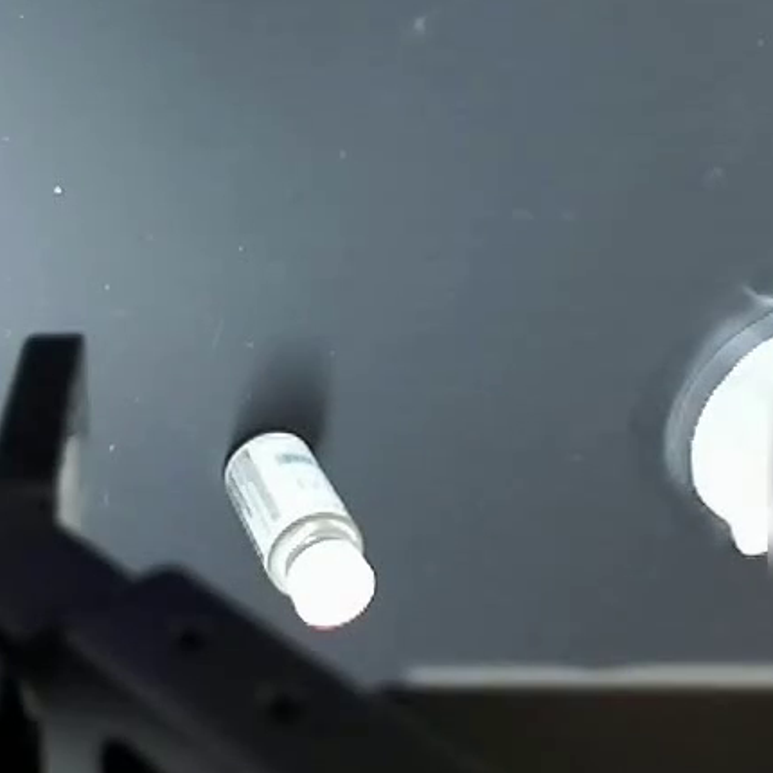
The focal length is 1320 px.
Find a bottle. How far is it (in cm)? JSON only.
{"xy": [297, 525], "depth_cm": 64.7}
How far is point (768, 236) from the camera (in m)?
0.768
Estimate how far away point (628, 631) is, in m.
0.873
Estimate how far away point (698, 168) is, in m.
0.733
